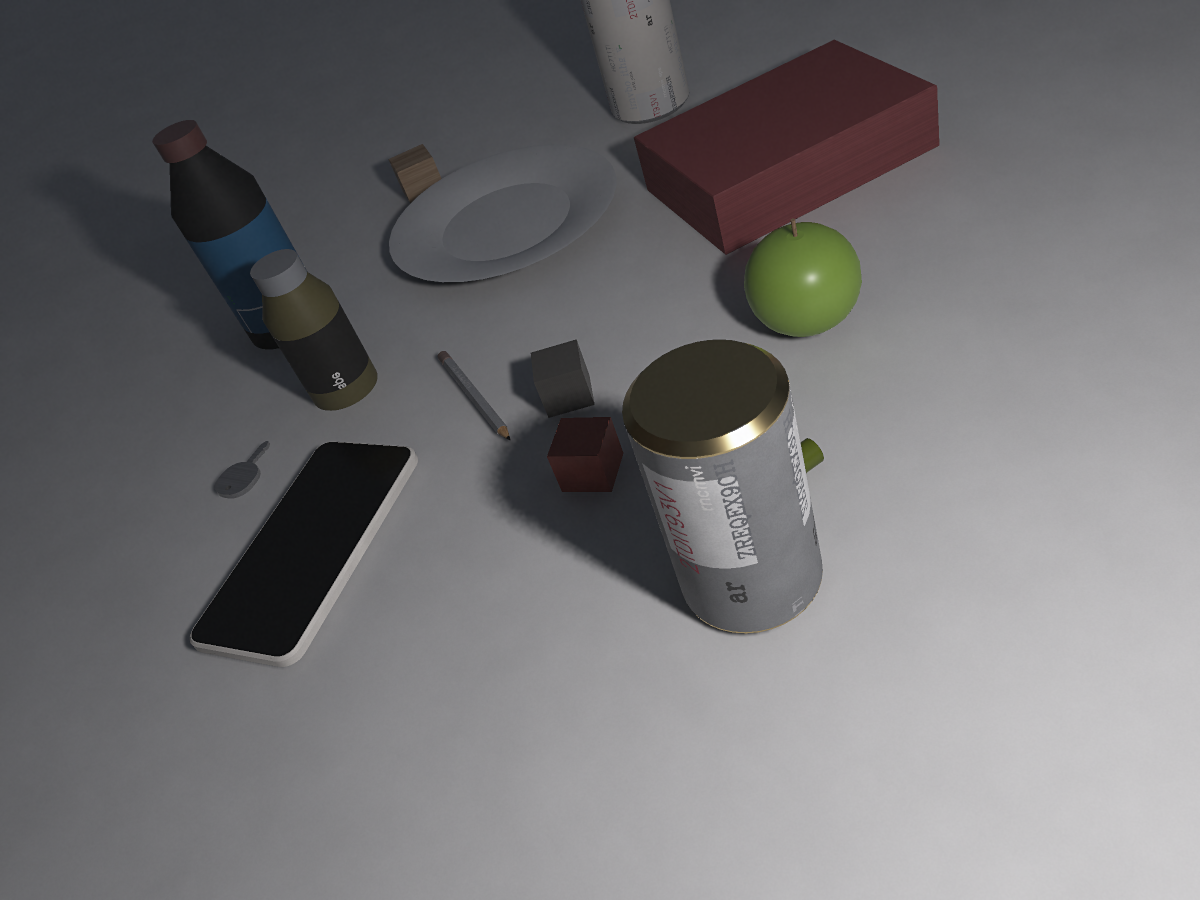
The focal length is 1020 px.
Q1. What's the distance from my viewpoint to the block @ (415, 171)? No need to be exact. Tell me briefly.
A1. Approximately 81 cm.

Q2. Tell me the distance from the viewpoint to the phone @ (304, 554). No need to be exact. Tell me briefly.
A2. Estimated at 56 cm.

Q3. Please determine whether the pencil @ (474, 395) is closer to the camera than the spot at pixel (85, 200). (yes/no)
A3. yes

